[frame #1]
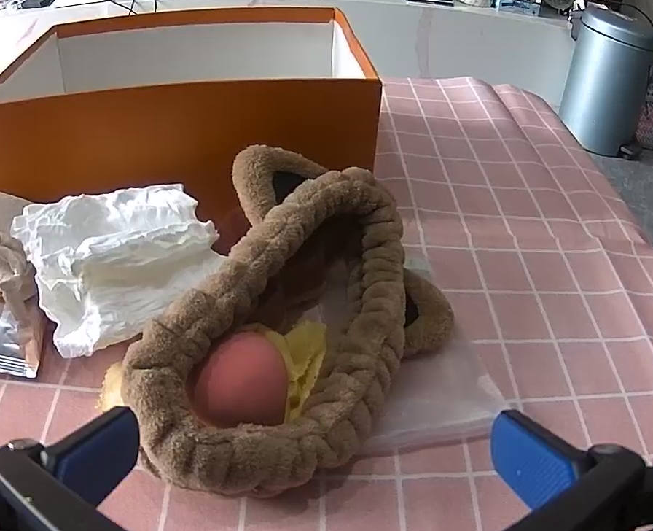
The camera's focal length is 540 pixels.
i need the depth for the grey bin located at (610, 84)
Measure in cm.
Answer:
131.7 cm
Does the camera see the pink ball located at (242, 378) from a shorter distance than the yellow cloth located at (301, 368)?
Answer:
yes
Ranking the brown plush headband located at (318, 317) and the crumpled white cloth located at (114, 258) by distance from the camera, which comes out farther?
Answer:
the brown plush headband
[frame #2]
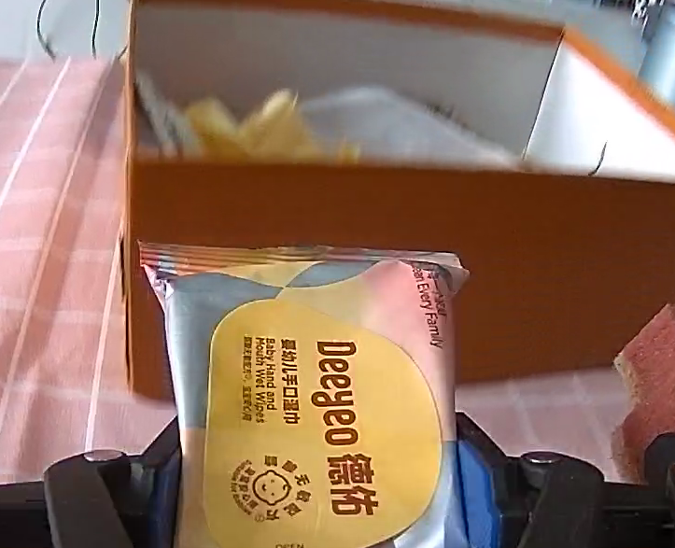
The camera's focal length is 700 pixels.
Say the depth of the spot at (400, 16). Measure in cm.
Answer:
42.0 cm
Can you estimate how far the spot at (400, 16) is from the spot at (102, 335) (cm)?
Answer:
26.6 cm
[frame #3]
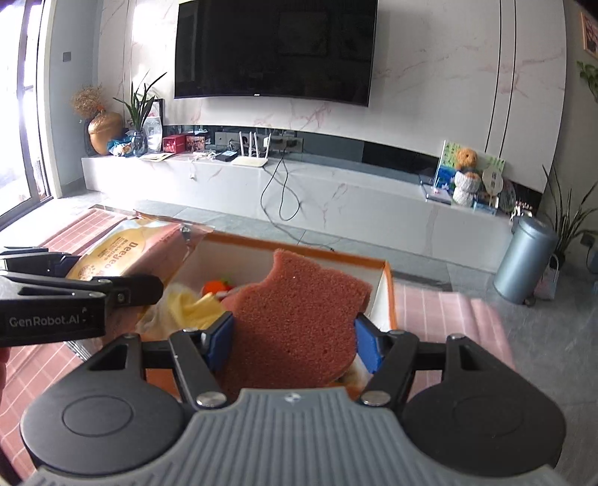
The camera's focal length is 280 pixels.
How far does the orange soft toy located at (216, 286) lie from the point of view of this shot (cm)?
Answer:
43.0 cm
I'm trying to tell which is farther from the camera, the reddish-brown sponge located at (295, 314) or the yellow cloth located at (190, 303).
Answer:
the yellow cloth
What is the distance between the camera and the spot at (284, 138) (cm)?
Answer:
155.5 cm
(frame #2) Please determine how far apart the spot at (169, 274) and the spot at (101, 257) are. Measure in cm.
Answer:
21.4 cm
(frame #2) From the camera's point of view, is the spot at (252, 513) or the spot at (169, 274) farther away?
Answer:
the spot at (169, 274)
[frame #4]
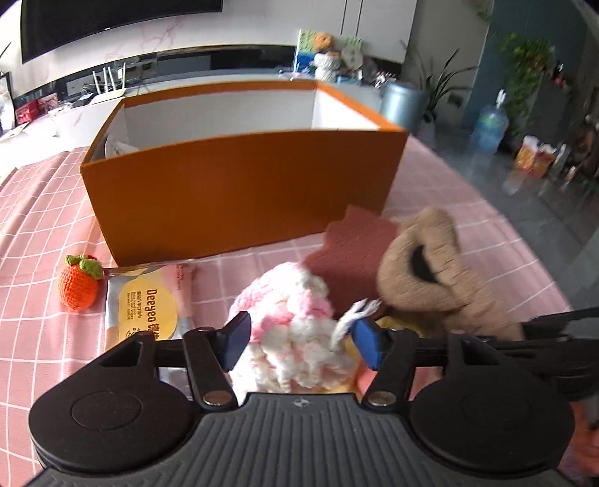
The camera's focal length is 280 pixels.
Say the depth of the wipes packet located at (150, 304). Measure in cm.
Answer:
18.6 cm
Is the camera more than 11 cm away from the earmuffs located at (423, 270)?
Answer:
yes
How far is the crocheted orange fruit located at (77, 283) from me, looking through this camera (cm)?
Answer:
17.8 cm
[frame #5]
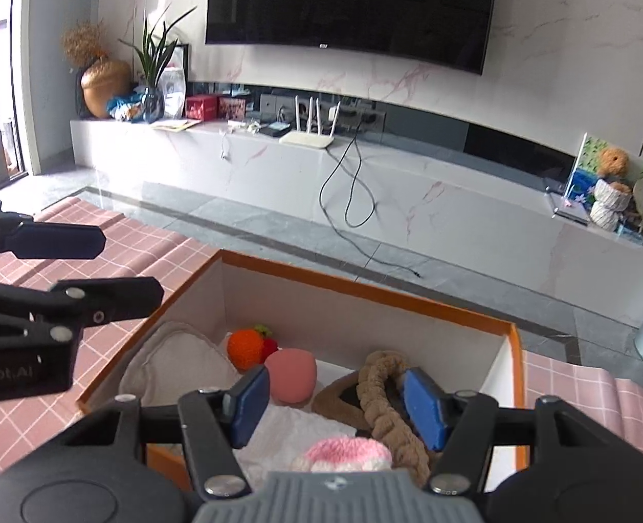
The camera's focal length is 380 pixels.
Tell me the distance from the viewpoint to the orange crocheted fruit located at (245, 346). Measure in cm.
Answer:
37.8 cm
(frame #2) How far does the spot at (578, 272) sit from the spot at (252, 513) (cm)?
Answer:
21.9 cm
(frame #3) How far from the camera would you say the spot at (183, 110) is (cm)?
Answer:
165.9 cm
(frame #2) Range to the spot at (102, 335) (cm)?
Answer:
31.0 cm
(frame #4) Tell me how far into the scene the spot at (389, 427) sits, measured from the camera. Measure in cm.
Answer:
5.1 cm
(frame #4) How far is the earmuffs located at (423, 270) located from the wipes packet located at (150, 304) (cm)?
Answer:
20.7 cm
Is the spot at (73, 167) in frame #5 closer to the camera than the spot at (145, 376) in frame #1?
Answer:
no
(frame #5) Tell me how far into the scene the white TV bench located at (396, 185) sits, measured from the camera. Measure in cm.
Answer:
134.1 cm
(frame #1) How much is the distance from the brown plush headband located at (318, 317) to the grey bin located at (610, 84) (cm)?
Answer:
137.4 cm
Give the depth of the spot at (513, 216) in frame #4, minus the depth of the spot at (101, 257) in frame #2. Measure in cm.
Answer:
90.5 cm
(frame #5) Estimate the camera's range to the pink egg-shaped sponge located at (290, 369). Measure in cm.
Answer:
36.9 cm
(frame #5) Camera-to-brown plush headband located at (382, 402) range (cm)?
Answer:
31.7 cm
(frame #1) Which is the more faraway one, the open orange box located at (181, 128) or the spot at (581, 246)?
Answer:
the spot at (581, 246)
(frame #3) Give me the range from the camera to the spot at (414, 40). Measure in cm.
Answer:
104.6 cm
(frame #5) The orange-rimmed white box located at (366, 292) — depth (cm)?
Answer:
34.8 cm
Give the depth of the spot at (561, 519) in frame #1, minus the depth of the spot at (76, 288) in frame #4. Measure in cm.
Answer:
-10.9 cm
